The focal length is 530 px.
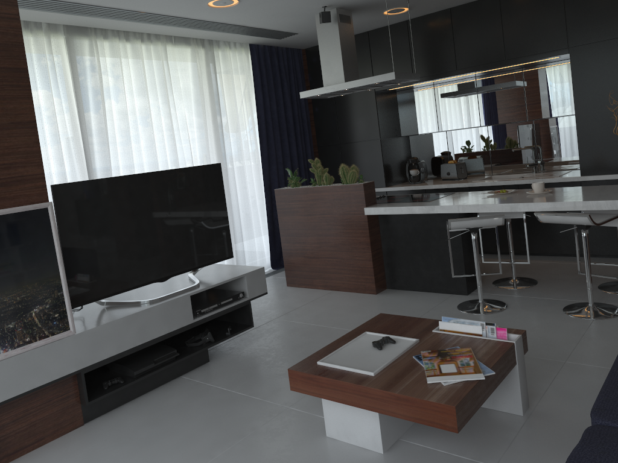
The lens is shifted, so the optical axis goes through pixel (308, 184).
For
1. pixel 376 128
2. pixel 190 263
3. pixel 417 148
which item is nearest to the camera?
pixel 190 263

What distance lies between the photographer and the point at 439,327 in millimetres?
2641

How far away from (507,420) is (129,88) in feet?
13.1

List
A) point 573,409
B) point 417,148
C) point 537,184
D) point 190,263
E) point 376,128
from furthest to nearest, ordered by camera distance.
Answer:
point 417,148
point 376,128
point 537,184
point 190,263
point 573,409

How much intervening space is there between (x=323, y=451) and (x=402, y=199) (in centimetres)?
275

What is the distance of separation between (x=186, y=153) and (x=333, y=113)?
2002 mm

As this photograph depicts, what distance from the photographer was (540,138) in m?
5.66

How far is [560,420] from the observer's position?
2327 millimetres

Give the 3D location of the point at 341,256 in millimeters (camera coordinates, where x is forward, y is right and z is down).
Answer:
(4756, 288, 648)

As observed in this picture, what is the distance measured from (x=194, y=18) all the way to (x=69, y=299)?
9.03 feet

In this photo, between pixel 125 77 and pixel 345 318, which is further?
pixel 125 77

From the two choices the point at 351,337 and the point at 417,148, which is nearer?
the point at 351,337

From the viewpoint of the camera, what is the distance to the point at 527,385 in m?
2.67

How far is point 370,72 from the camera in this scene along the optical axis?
6.08m

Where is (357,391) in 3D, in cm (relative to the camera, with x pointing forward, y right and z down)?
(216, 20, 84)

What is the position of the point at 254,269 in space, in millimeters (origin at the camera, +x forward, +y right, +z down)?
(3807, -386, 613)

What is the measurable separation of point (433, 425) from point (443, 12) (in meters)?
4.47

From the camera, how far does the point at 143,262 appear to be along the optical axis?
11.0ft

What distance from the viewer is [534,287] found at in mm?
4236

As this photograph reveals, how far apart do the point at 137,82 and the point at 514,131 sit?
3.94 meters

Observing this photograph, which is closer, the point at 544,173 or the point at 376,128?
the point at 544,173

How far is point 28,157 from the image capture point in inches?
106

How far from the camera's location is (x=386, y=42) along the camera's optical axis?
590 cm
